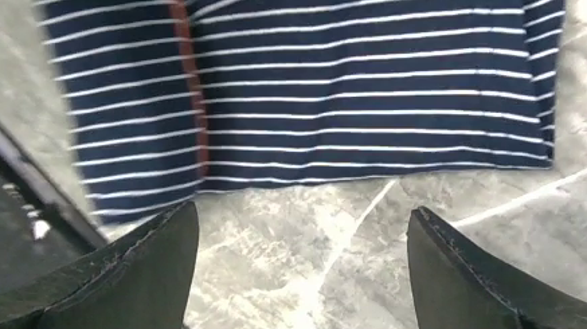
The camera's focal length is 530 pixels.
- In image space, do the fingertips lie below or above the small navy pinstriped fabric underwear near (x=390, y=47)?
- Below
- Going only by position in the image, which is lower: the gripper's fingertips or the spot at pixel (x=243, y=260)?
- The spot at pixel (x=243, y=260)
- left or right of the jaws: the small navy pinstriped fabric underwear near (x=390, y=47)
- Right
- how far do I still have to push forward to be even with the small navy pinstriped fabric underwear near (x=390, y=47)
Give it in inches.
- About 2.6 in
